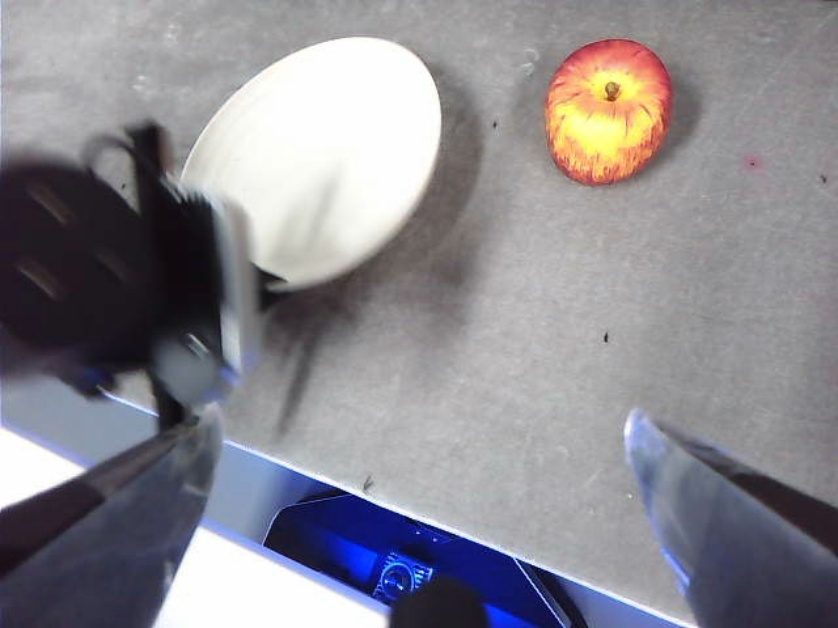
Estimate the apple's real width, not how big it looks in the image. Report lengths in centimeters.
approximately 6 cm
